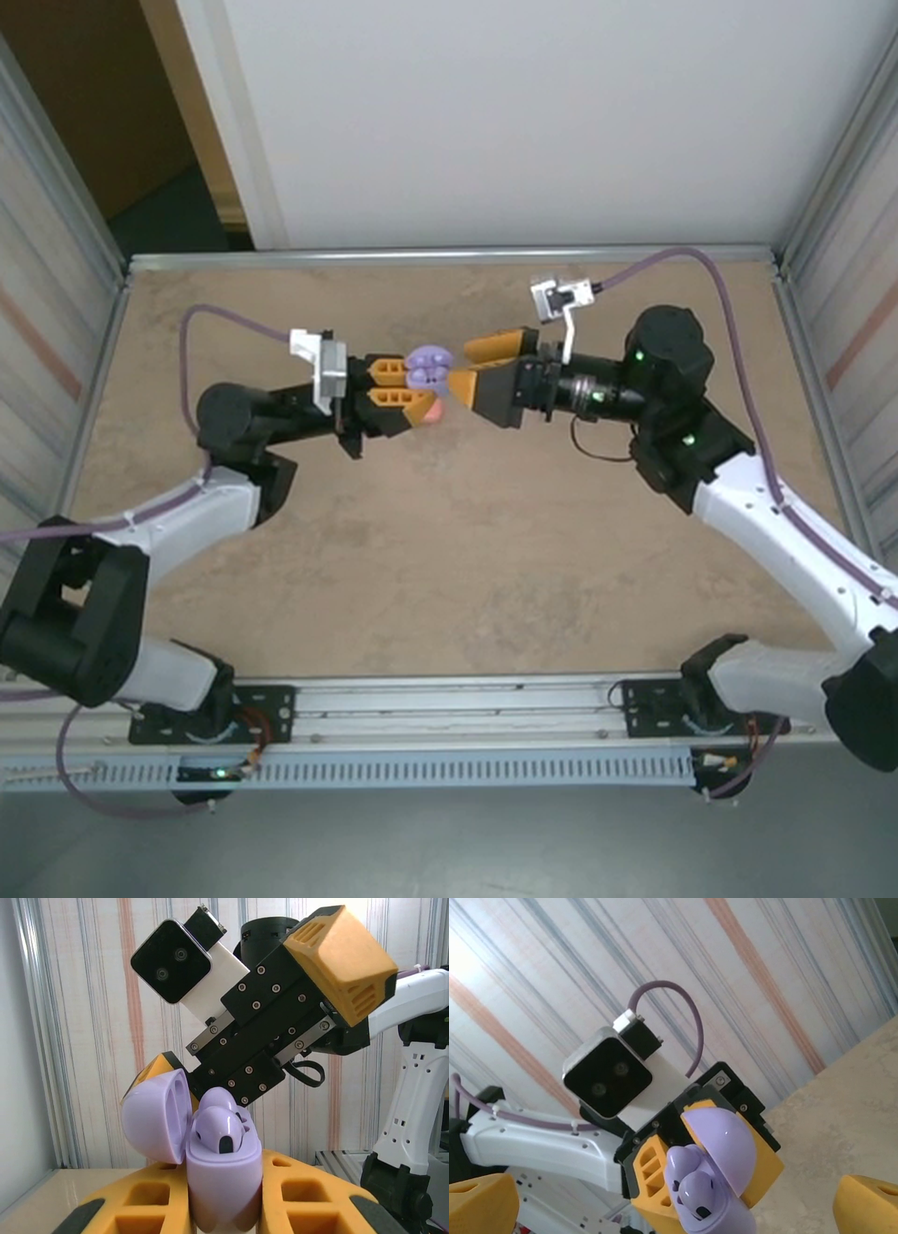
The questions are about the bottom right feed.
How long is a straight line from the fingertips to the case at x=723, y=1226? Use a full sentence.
The straight-line distance between the gripper tips and the case at x=723, y=1226 is 2.3 centimeters.

